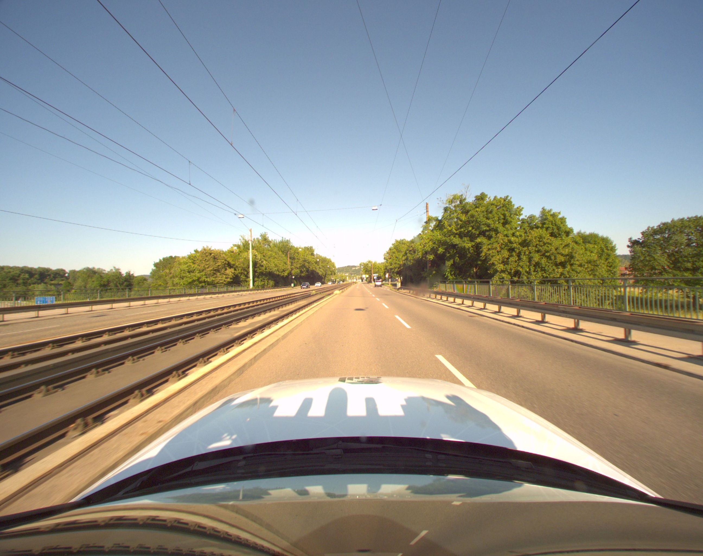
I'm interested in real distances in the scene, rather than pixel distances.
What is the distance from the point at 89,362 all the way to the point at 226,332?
3244 mm

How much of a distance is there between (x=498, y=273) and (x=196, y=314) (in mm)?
21912

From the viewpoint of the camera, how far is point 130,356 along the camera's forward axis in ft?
16.9

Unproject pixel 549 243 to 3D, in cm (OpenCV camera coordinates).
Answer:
(1532, -254, 2091)

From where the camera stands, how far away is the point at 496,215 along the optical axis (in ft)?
85.1

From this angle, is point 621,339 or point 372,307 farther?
point 372,307

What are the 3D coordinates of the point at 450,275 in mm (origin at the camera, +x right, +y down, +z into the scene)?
(11088, -142, 30946)

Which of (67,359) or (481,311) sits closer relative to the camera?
(67,359)

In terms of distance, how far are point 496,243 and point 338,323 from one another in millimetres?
20943

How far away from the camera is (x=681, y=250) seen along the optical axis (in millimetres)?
40152

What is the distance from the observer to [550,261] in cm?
2018

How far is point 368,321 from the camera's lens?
31.8 feet

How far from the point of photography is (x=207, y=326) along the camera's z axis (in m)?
8.87

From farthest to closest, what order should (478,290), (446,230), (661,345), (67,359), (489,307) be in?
1. (446,230)
2. (478,290)
3. (489,307)
4. (661,345)
5. (67,359)

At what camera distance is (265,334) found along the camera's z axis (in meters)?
6.71

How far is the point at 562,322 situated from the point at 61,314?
24150mm

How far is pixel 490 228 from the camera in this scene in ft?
84.3

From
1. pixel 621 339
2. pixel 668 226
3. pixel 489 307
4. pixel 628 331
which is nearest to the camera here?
pixel 621 339

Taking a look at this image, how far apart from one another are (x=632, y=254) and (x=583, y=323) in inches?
2161

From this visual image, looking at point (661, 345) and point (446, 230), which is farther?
point (446, 230)

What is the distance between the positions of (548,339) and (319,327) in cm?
624

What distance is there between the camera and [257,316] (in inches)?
443

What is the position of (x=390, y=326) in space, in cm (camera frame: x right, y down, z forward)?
(109, 159, 852)
